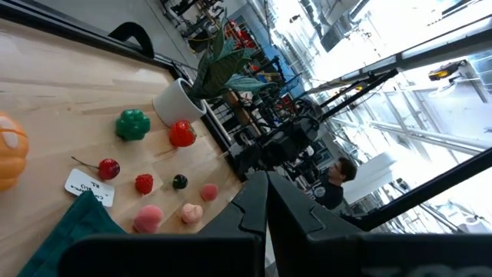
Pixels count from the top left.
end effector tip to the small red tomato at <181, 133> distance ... 41.2cm
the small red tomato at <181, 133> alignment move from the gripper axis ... 14.2cm to the left; 10.0cm down
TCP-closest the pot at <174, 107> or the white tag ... The white tag
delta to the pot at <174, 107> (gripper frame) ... 16.3cm to the left; 5.6cm down; 41.4cm forward
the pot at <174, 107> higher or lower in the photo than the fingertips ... Higher
